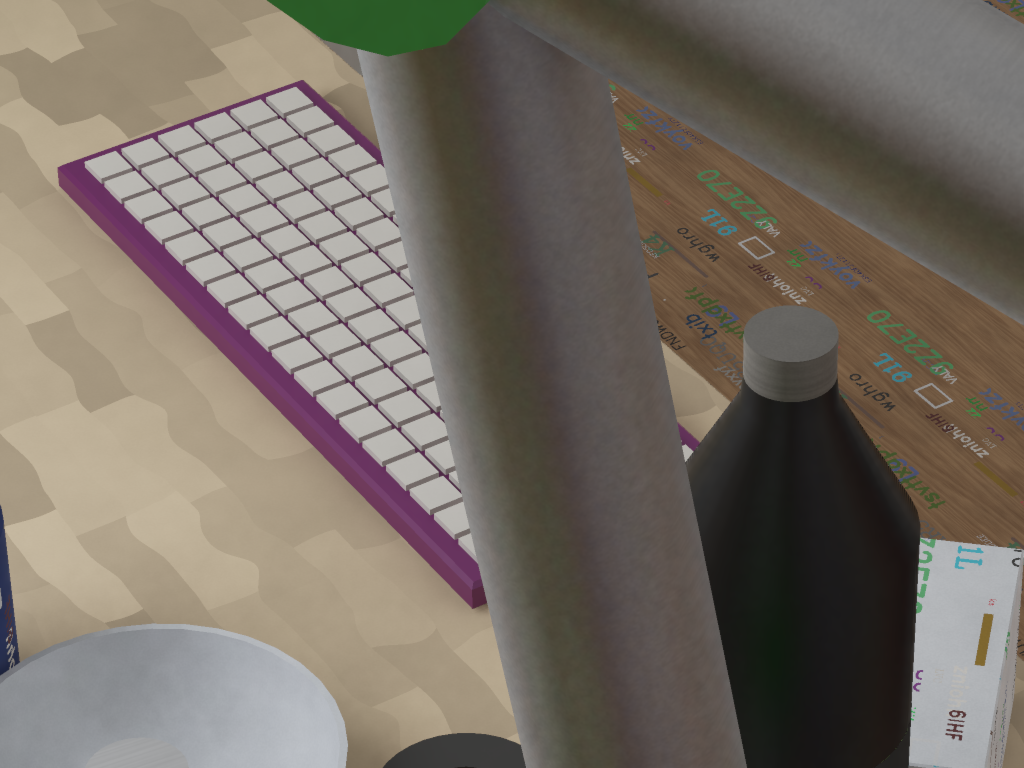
If I'm looking through this camera, how far away is point 757,710, in m? Tell me briefly.
By my estimate, point 757,710 is 1.42 m from the camera.
Does the bottle at 808,558 sit beyond the 2 m mark from the camera? (yes/no)
No
What depth would a depth sensor at the camera report for point 1013,63, in m? Tell me briefly.
The camera sees point 1013,63 at a depth of 1.06 m.
